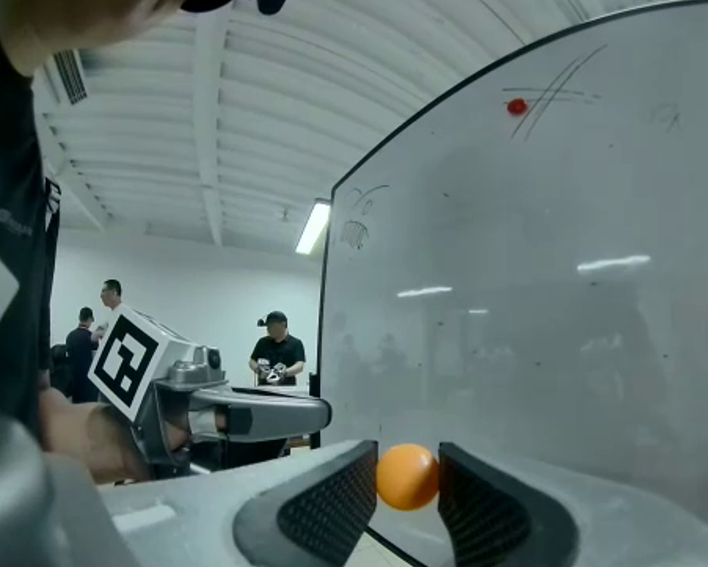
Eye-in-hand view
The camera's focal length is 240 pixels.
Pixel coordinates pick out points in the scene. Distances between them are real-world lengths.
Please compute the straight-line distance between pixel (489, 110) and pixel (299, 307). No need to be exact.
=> 3550 millimetres
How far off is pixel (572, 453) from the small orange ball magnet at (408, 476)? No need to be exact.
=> 203 millimetres
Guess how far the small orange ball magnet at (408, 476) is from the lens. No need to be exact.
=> 83 millimetres
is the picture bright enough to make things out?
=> yes, it's well lit
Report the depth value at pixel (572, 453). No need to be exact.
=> 129 millimetres
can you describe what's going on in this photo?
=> a gripper with dark textured fingers is holding a small orange ball in front of a big whiteboard with some marker scribbles and a red dot on it. on the left, someone close to the camera has another gripper device with a black and white marker cube on it. a few people are in the background of a white-walled room, one of them wearing a black cap.
